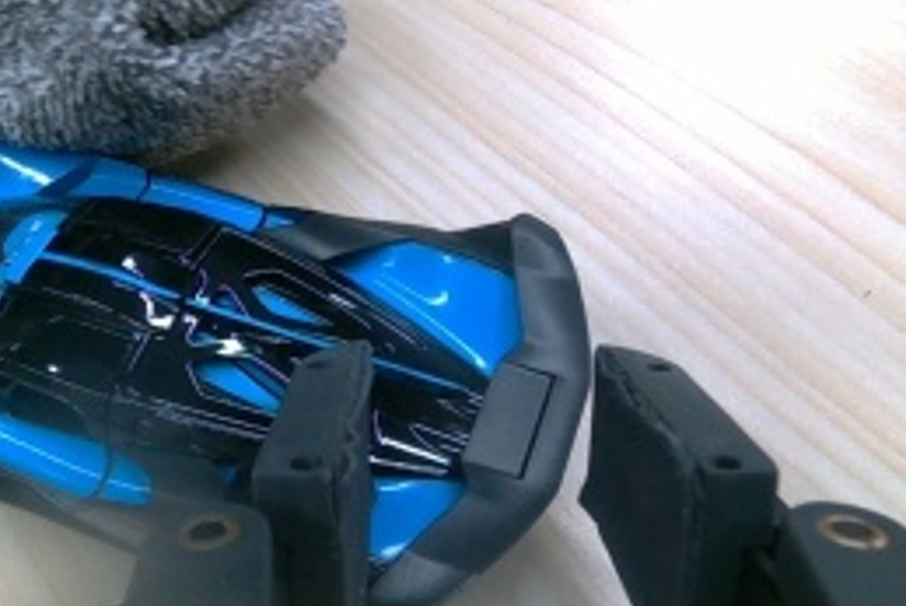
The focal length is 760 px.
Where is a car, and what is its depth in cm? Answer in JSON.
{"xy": [47, 324], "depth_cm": 10.3}
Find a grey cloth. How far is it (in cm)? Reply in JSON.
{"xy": [141, 43], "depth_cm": 14.3}
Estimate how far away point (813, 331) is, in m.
0.151
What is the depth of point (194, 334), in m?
0.100
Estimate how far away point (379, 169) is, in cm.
18.0
